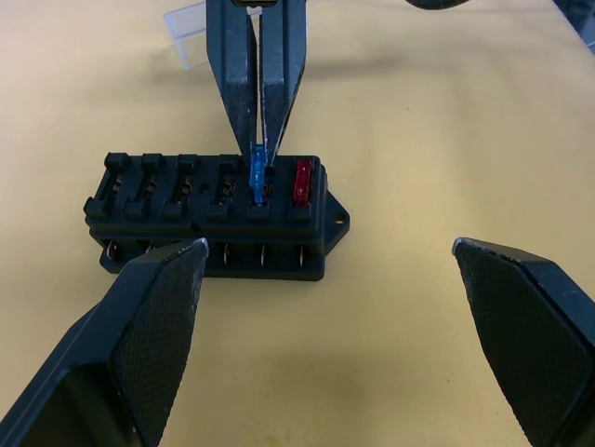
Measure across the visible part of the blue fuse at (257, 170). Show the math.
Real size ≈ 2.4 cm
Edges: (255, 203), (259, 144)
Size in the image = √((259 - 255)² + (203 - 144)²) = 59 px
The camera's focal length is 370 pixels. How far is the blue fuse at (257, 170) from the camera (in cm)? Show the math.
Distance = focal length · real size / size in the image = 370 · 2.4 / 59 = 15.1 cm
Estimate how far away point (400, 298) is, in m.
0.142
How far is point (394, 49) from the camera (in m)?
0.239
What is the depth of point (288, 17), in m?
0.129
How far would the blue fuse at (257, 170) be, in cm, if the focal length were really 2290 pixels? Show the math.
Distance = focal length · real size / size in the image = 2290 · 2.4 / 59 = 93.2 cm
